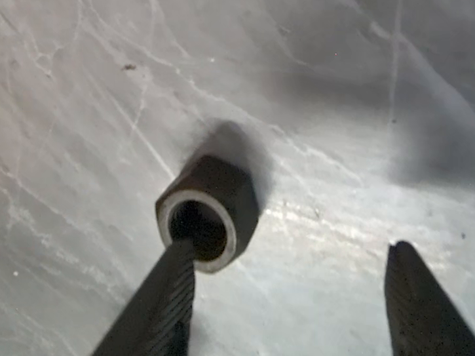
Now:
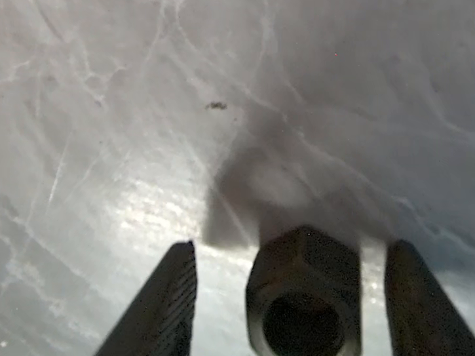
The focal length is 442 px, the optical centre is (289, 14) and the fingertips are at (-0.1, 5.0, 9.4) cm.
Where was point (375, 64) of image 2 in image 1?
[234, 19]
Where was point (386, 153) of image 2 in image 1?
[255, 90]
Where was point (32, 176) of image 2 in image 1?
[14, 139]
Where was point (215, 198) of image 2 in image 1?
[140, 140]
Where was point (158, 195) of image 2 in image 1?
[101, 143]
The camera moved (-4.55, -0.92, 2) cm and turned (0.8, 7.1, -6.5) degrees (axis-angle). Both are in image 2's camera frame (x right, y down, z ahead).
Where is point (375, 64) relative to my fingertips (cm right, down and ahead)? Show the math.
Same point in image 1: (234, 19)
Lens distortion: small
Corrected for the turn = (234, 19) rotated by (-0.8, -7.1, 6.5) degrees = (177, 16)
Shift in x = 177 − 375 = -198 px
Pixels from centre = 177 − 289 = -112 px
Depth = (focal length × move right − pixels from centre × move ahead) ÷ shift = (442 × (-4.55) − (-112) × 2) ÷ (-198) = (-2011.1 − (-224)) ÷ (-198) = -1787.1 ÷ (-198) = 9.0 cm
Right of the camera = (x − centre x) × depth ÷ focal length = (375 − 289) × 9.0 ÷ 442 = 1.8 cm
Down from the camera = (y − centre y) × depth ÷ focal length = (64 − 14) × 9.0 ÷ 442 = 1.0 cm
Offset = (right, down, depth) − fingertips = (1.8, 1.0, 9.0) − (-0.1, 5.0, 9.4) = (1.9, -4.0, -0.4) cm
Between the fingers? no
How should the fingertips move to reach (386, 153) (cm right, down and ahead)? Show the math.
Same point in image 1: (255, 90)
Lens distortion: small
Corrected for the turn = (255, 90) rotated by (-0.8, -7.1, 6.5) degrees = (190, 90)
Shift in x = 190 − 386 = -196 px
Pixels from centre = 190 − 289 = -99 px
Depth = (focal length × move right − pixels from centre × move ahead) ÷ shift = (442 × (-4.55) − (-99) × 2) ÷ (-196) = (-2011.1 − (-198)) ÷ (-196) = -1813.1 ÷ (-196) = 9.3 cm
Right of the camera ≈ 2.0 cm
Down from the camera ≈ 2.7 cm
Offset = (right, down, depth) − fingertips = (2.0, 2.7, 9.3) − (-0.1, 5.0, 9.4) = (2.1, -2.3, -0.1) cm
Between the fingers? no
